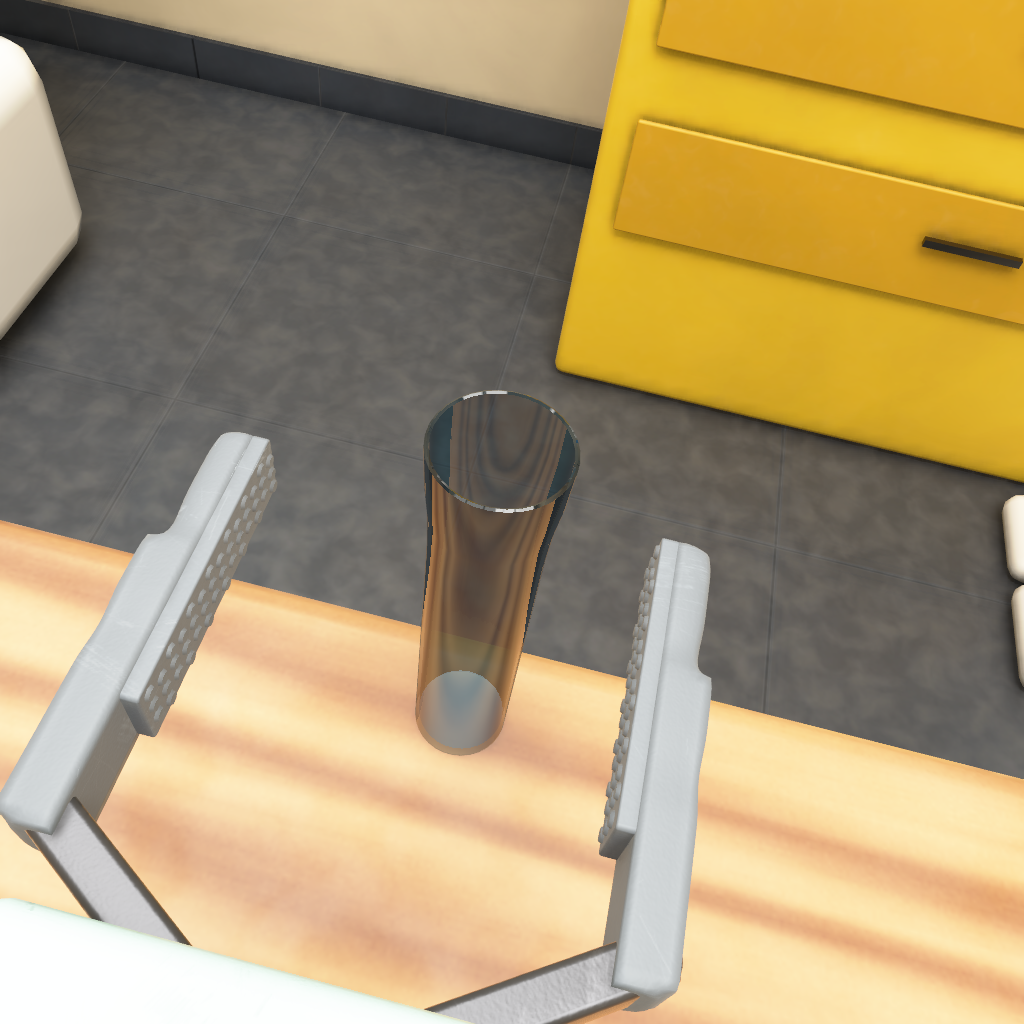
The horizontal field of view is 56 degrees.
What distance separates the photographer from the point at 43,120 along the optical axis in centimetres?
135.7

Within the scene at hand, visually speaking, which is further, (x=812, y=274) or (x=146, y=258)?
(x=146, y=258)

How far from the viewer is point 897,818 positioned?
0.970 ft

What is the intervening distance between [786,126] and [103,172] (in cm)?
119.4

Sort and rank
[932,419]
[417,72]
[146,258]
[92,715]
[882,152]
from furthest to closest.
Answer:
1. [417,72]
2. [146,258]
3. [932,419]
4. [882,152]
5. [92,715]

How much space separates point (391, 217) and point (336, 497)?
622mm

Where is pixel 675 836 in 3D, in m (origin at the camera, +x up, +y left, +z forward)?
(-0.052, -0.026, 0.156)

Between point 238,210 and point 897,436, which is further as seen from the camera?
point 238,210

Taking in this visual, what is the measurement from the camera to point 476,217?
1736 mm

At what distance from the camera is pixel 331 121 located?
1.857m

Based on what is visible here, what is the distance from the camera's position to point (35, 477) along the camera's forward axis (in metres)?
1.309

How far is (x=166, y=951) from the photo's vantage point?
4.92 inches

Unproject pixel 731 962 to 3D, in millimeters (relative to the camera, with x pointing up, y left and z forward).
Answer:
(-124, -61, 266)

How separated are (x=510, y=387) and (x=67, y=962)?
1404 mm

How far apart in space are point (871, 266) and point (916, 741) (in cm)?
60.9

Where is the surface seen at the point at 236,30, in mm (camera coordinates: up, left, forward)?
(904, 517, 1807)

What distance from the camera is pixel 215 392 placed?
1.431m

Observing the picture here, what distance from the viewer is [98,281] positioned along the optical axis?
1538 mm

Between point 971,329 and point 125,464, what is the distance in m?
1.168

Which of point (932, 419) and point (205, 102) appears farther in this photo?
point (205, 102)

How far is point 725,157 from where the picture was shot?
1162 mm

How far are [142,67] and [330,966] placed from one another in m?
2.032

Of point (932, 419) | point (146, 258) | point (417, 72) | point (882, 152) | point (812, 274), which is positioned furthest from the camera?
point (417, 72)
